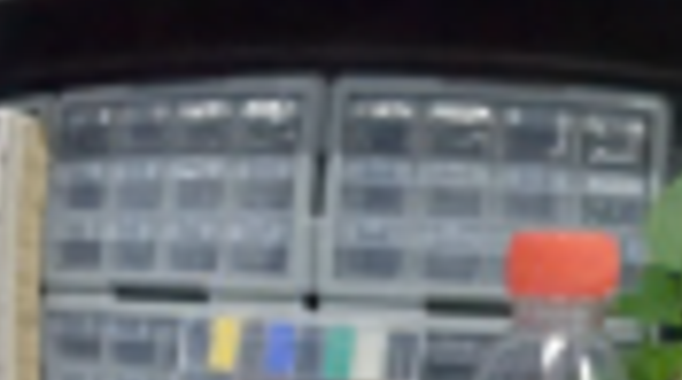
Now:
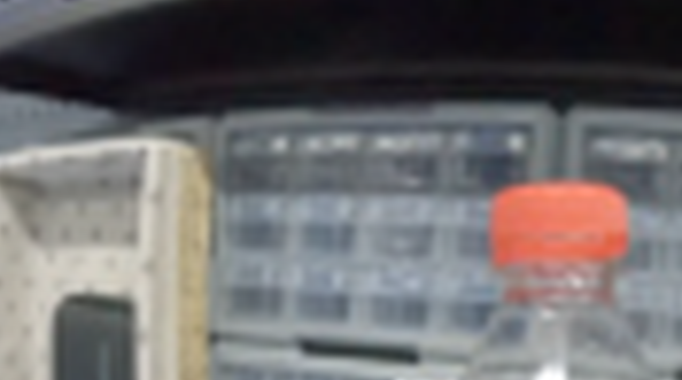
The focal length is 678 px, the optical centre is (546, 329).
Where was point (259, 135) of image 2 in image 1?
[89, 109]
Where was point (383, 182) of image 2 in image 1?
[185, 145]
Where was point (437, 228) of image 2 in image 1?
[226, 183]
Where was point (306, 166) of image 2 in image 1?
[124, 134]
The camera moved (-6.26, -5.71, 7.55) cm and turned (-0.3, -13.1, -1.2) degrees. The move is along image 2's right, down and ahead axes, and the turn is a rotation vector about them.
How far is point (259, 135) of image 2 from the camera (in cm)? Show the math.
In image 1: (89, 109)
Lens distortion: too large to triangulate
Depth by eye ~ 49.3 cm
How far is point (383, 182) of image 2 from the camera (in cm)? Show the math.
In image 1: (185, 145)
Lens distortion: too large to triangulate
Depth by eye ~ 48.7 cm
